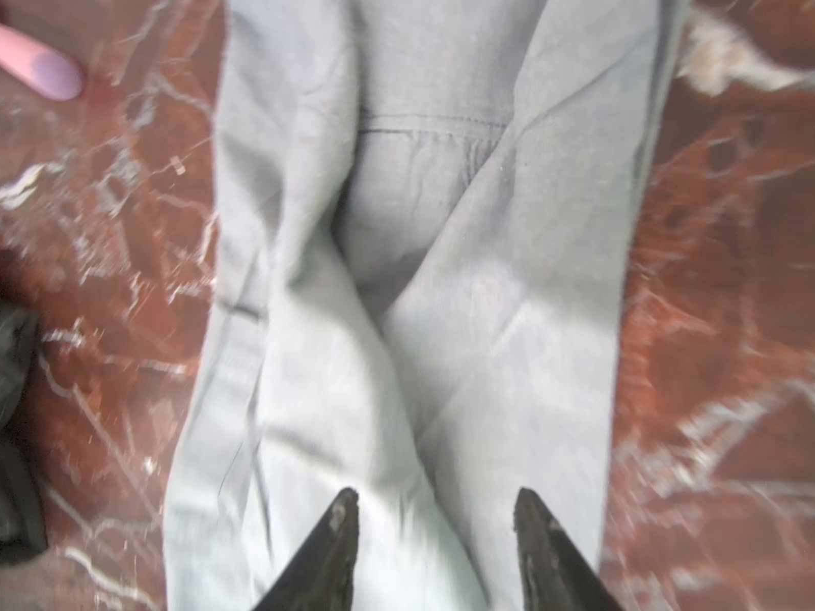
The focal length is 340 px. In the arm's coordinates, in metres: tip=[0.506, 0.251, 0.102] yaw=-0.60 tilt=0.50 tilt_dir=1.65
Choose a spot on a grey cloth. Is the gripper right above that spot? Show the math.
Grey cloth: pixel (436, 136)
Spot straight below the gripper: (478, 409)
Offset right in the picture ≈ -0.015 m
Offset up in the picture ≈ 0.112 m
Picture right, in the arm's axes = (cos(yaw), sin(yaw)) = (cos(-0.60), sin(-0.60)) = (0.825, -0.565)
Picture up, in the arm's axes = (-sin(yaw), cos(yaw)) = (0.565, 0.825)
Move = offset right * picture right + offset up * picture up = -0.015 * (0.825, -0.565) + 0.112 * (0.565, 0.825) = (0.051, 0.101) m
Goal = tip + move = (0.506, 0.251) + (0.051, 0.101) = (0.557, 0.352) m
Length of the move = sqrt(0.051^2 + 0.101^2) = 0.113 m
Lined up (within 0.02 m)? 0.113 >= 0.02, so no
